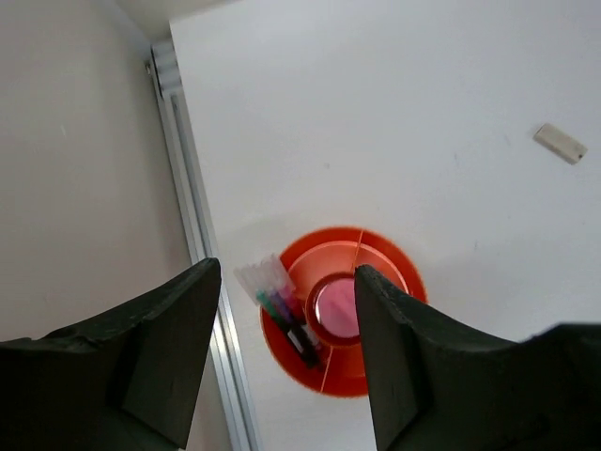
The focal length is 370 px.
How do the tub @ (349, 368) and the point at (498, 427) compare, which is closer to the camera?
the point at (498, 427)
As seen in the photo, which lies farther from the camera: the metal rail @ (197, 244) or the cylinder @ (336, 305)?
the metal rail
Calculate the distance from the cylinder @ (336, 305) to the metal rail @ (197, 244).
approx. 26.7 cm
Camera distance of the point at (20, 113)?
approx. 27.9 cm
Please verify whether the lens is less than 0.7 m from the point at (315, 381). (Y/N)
Y
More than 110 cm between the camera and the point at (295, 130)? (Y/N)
N
